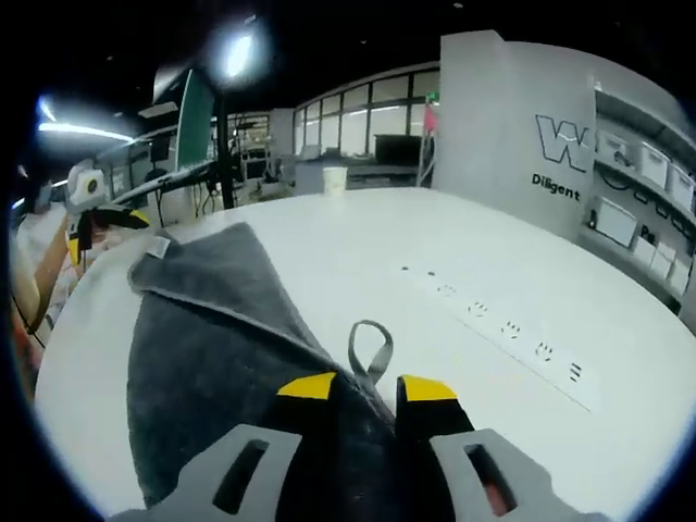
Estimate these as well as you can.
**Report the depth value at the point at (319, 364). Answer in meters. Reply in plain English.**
In this image, the depth of the point at (319, 364) is roughly 0.144 m.

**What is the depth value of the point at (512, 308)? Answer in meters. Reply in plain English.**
The distance from the camera to the point at (512, 308) comes out to 0.224 m.

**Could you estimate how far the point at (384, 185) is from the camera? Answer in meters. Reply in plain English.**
By my estimate, the point at (384, 185) is 2.355 m from the camera.

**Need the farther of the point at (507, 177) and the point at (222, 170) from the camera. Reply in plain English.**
Checking the point at (507, 177) against the point at (222, 170), the farther from the camera turns out to be the point at (507, 177).

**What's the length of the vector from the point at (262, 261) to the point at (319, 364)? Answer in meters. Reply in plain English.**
The point at (262, 261) and the point at (319, 364) are 0.183 m apart.

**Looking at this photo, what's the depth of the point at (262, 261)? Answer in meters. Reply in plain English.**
Looking through the camera, the point at (262, 261) is about 0.279 m away.

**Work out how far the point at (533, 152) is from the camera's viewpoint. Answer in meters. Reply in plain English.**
In camera coordinates, the point at (533, 152) has a depth of 1.548 m.

